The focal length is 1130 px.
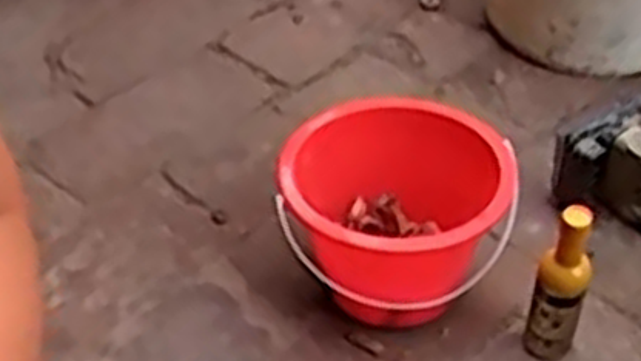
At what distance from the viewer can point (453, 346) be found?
0.961m

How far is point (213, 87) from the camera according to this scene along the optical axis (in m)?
1.263

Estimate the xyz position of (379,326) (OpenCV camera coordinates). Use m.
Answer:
(0.051, 0.125, 0.970)

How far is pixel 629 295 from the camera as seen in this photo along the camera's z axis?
0.995 m

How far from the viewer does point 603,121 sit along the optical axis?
1.057m

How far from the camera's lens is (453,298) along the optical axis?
98.6 centimetres

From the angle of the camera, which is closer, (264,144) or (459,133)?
(459,133)

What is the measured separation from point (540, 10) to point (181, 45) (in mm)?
399

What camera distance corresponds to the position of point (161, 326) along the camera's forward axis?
994 mm

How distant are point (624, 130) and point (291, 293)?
0.348 metres

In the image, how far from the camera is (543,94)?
4.121 ft

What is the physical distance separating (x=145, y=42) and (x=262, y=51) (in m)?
0.131

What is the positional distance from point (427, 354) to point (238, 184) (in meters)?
0.268

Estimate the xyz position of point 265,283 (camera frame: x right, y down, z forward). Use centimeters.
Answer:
(-4.8, 9.2, 102.4)

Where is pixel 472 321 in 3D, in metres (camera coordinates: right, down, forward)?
(0.131, 0.123, 0.976)

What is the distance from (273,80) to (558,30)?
31.5cm

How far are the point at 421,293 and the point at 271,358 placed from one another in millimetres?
138

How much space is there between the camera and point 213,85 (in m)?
1.265

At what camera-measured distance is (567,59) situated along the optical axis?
1.250m

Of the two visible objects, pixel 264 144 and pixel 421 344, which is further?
pixel 264 144
